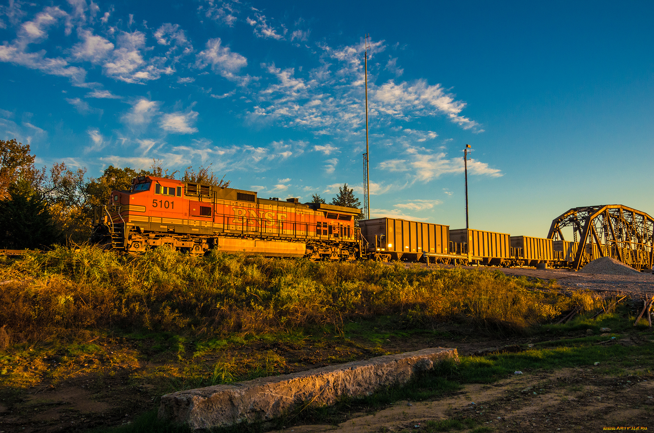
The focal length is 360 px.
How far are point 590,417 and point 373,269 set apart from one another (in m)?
12.9

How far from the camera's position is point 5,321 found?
7750 mm

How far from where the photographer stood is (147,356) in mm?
7621

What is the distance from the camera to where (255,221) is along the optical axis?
20328mm

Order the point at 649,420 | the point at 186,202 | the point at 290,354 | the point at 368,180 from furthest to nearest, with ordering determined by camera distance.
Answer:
the point at 368,180 → the point at 186,202 → the point at 290,354 → the point at 649,420

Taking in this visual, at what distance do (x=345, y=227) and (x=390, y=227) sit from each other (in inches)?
144

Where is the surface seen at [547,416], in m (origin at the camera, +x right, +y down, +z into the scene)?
(2.58, 2.35, 4.27)

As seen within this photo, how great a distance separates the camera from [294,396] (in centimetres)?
492

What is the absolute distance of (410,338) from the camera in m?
10.1

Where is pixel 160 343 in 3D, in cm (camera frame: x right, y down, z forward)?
(-380, 291, 832)

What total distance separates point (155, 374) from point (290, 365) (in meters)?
2.44

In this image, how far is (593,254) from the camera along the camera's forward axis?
44188mm

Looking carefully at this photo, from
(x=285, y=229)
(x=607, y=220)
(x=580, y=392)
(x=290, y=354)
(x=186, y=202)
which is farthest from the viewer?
(x=607, y=220)

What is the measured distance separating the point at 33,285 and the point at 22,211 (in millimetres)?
16923

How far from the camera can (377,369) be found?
583 cm

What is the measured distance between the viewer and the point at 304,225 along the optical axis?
22.5 meters

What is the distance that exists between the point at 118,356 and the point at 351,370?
4.91 meters

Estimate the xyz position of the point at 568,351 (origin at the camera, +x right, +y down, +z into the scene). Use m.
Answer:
(5.03, 2.81, 7.58)

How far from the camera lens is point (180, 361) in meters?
7.32

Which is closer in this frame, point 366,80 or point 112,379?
point 112,379

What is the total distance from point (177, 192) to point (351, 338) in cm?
1221

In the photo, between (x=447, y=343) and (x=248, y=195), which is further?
(x=248, y=195)

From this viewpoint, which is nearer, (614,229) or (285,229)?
(285,229)
